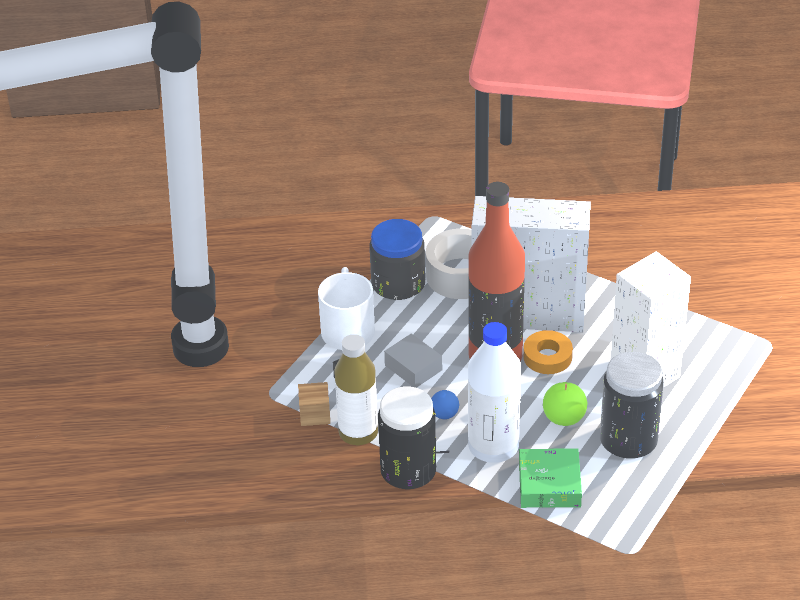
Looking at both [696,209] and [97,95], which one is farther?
[97,95]

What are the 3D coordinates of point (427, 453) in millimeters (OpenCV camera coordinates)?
(36, 198, 2420)

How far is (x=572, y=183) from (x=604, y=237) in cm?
140.7

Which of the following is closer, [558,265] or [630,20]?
[558,265]

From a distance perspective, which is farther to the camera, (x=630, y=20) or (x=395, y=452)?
(x=630, y=20)

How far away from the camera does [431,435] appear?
2.408 metres

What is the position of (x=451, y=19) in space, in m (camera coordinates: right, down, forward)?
(0.129, -0.704, 4.700)

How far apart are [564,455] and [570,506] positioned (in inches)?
2.80

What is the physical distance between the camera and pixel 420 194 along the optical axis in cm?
419.9

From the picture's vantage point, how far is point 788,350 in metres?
2.633

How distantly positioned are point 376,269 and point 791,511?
1.187 meters

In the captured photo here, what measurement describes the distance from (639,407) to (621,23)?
1.623m

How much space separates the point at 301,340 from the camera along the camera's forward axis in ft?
8.768

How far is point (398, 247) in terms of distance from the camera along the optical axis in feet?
8.747

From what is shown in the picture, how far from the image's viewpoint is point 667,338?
2.518 metres

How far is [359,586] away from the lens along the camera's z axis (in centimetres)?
338.9

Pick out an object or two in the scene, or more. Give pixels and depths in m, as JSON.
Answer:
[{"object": "ball", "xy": [445, 404], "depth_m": 2.524}]

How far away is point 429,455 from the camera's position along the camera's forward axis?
2427mm
